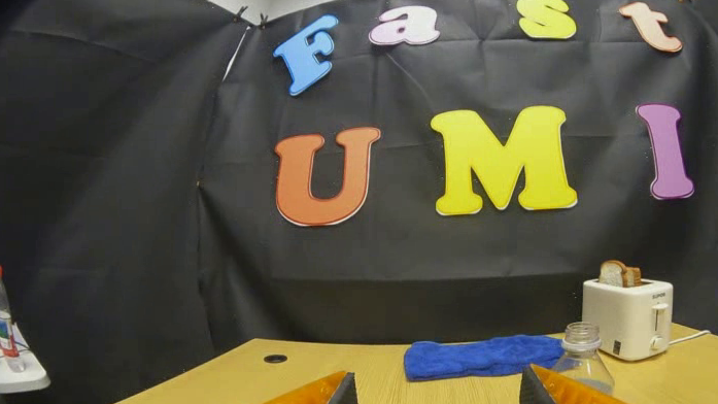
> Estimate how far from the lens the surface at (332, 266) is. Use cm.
Approximately 79.4 cm
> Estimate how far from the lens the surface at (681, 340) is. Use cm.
Approximately 34.7 cm
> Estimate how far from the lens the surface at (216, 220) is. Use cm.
Approximately 93.4 cm
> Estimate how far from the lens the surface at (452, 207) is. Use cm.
Approximately 74.0 cm
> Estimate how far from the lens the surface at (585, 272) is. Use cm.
Approximately 58.7 cm
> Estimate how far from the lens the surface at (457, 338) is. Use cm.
Approximately 66.2 cm
